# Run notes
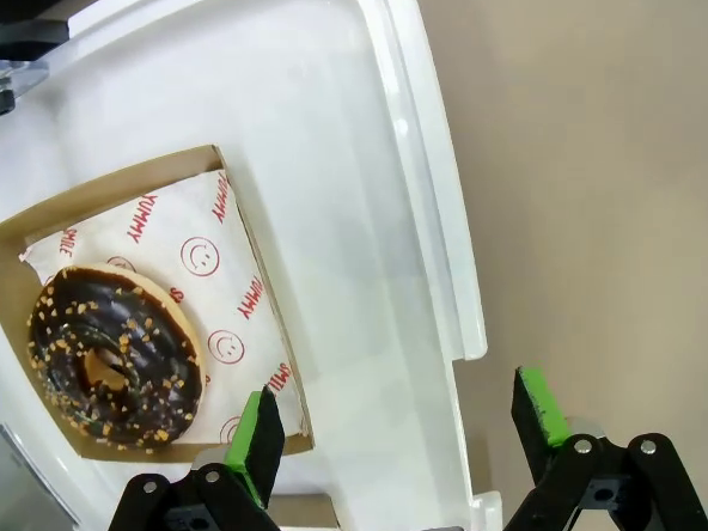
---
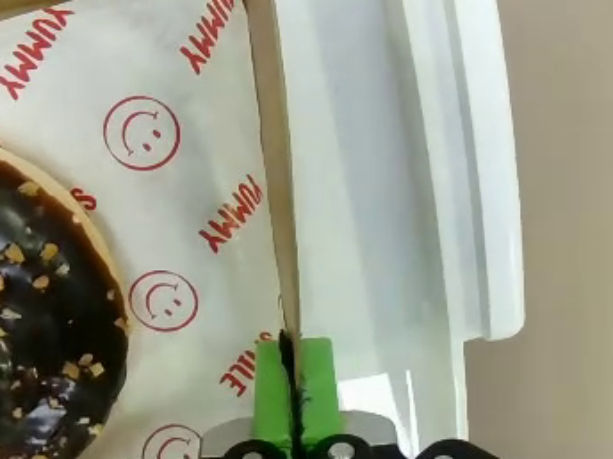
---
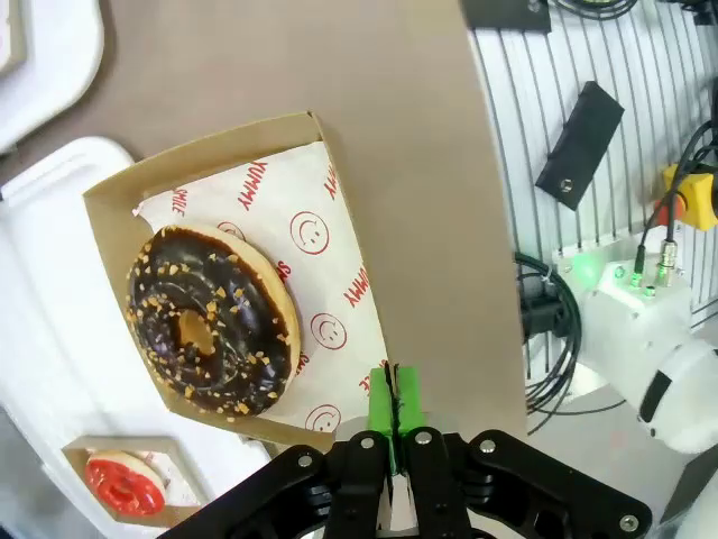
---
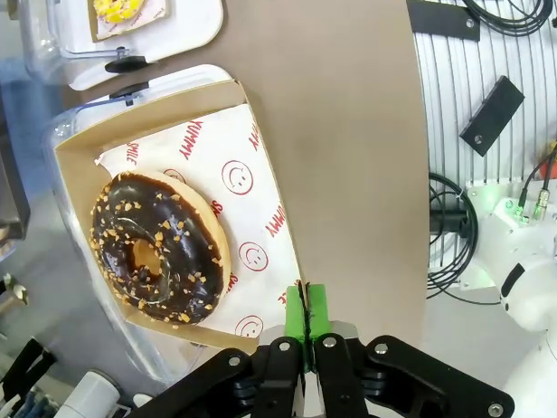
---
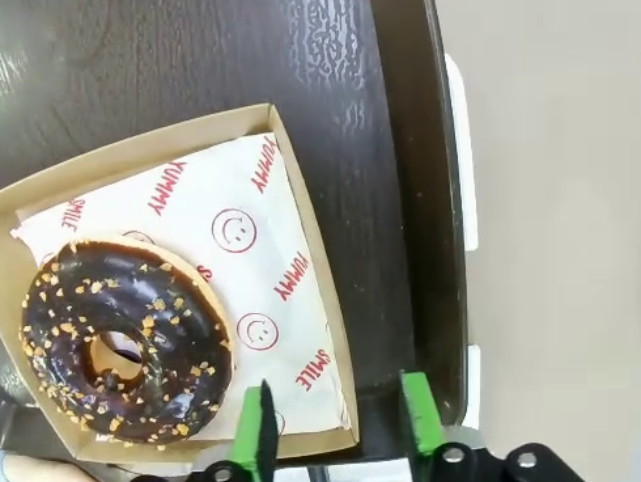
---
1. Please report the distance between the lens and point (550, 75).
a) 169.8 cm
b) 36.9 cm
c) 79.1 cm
b) 36.9 cm
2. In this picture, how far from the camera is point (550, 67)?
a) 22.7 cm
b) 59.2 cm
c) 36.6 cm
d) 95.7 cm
c) 36.6 cm
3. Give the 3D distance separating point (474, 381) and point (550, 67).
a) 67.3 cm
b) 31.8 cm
b) 31.8 cm
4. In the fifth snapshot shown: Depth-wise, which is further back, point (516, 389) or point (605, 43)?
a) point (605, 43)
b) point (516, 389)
b) point (516, 389)
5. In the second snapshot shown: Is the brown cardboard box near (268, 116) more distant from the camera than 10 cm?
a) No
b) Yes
b) Yes
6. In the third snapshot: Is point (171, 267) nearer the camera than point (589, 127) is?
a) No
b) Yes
b) Yes
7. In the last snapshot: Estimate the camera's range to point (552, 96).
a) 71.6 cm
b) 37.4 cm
b) 37.4 cm
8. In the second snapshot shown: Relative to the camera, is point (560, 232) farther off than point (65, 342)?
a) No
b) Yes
b) Yes
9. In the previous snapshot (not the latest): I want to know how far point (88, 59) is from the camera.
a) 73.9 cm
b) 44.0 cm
b) 44.0 cm
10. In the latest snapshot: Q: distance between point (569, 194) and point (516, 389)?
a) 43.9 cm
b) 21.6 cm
b) 21.6 cm
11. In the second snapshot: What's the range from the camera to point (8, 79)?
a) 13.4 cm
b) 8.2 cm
a) 13.4 cm
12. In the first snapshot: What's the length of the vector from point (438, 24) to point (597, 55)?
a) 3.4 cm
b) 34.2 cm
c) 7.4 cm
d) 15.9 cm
c) 7.4 cm
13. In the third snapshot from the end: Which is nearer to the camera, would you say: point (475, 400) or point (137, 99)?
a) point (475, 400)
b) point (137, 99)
b) point (137, 99)
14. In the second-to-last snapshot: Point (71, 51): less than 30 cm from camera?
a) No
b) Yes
a) No
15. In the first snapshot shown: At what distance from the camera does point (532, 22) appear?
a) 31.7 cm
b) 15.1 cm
b) 15.1 cm
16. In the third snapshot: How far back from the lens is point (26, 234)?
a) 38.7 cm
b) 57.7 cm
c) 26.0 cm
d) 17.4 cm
c) 26.0 cm
